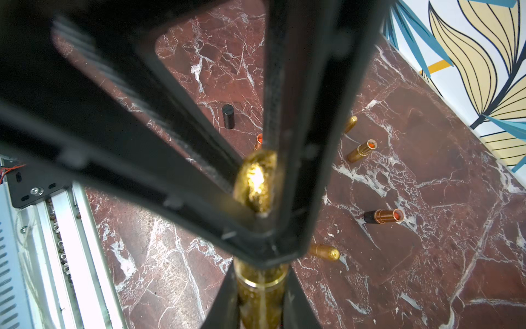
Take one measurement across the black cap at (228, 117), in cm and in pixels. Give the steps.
True size ≈ 4.4 cm
Edges: (227, 104), (229, 129)
Apparent size = √((229 − 227)² + (129 − 104)²) = 25 px
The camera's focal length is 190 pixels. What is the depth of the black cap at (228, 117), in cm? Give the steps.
Distance = focal length × true size / apparent size = 190 × 4.4 / 25 = 33.4 cm
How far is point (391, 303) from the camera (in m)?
0.283
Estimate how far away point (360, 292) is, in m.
0.284
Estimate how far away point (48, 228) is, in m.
0.272
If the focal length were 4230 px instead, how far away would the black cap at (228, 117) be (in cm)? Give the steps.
Distance = focal length × true size / apparent size = 4230 × 4.4 / 25 = 744.5 cm
